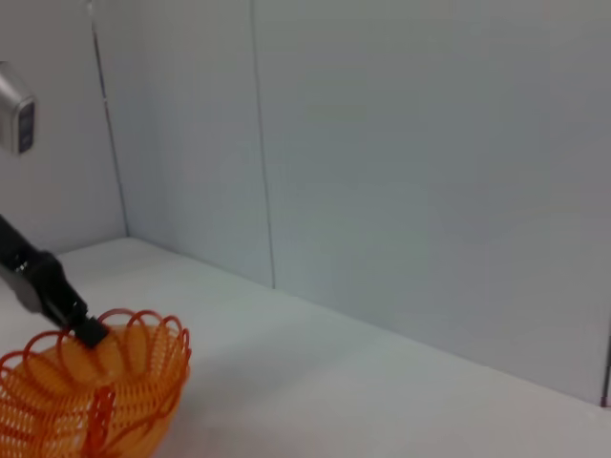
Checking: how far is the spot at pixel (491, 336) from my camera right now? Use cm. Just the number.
51.9
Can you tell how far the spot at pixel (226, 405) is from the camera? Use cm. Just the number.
50.2
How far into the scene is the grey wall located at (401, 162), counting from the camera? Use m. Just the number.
0.533
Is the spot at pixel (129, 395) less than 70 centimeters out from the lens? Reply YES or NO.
YES.
